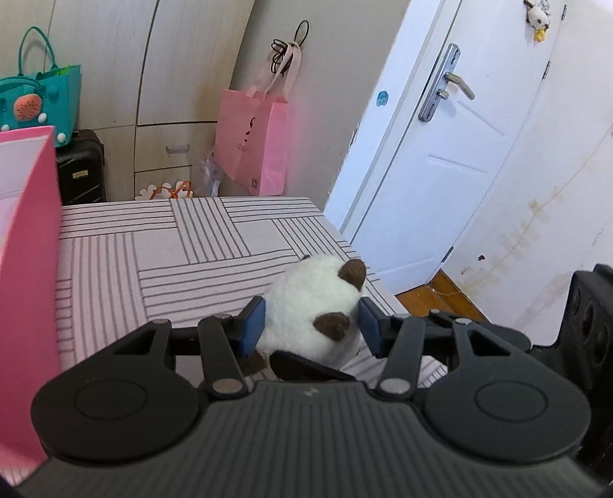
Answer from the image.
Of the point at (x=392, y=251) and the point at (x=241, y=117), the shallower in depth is the point at (x=241, y=117).
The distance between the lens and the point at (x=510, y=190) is 109.5 cm.
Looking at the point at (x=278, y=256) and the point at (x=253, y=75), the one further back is the point at (x=253, y=75).
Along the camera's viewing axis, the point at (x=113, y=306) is 19.8 cm out.
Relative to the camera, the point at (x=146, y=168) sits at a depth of 94.5 cm.
